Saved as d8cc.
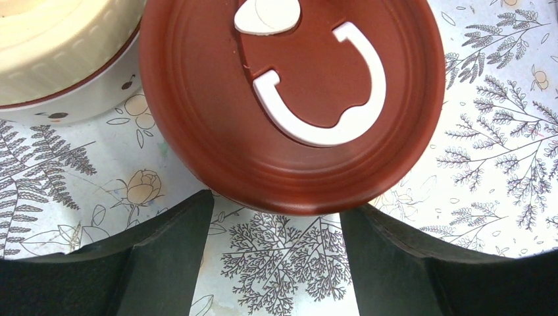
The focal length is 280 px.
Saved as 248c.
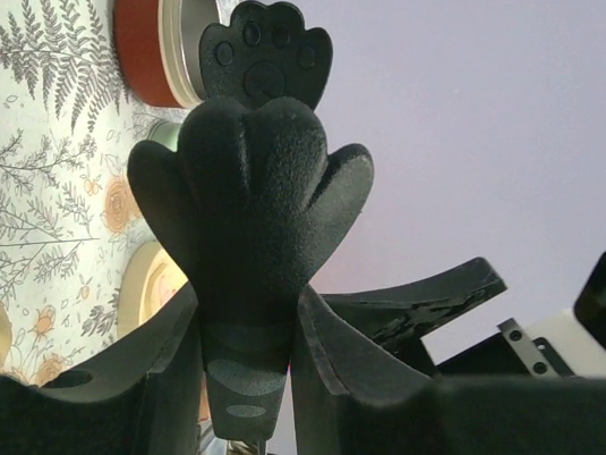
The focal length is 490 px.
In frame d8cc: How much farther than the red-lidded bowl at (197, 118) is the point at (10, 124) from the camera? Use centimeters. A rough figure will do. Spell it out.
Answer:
five centimetres
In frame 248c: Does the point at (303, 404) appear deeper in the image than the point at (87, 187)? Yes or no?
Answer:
no
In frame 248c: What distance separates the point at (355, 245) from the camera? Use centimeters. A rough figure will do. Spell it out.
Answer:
seventy-nine centimetres
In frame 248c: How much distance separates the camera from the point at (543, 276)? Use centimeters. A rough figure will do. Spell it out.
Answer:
seventy-six centimetres
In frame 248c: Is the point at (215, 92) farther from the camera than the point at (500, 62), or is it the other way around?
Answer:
the point at (500, 62)
